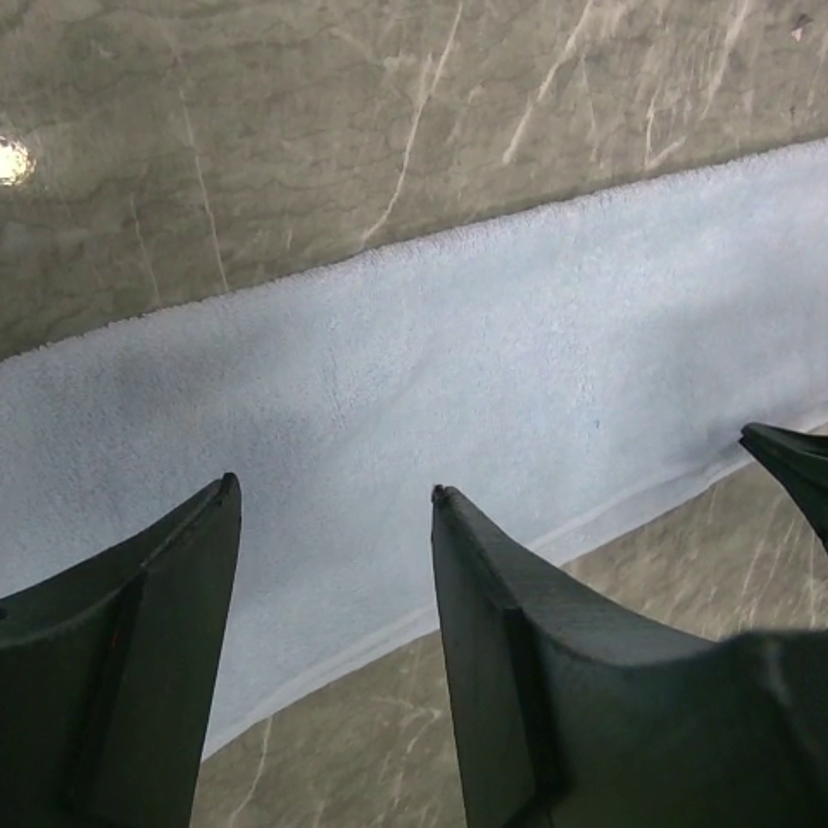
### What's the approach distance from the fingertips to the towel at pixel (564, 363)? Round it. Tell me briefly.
Roughly 5 inches.

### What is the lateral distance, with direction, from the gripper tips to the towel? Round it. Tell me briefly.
About 4 inches right.

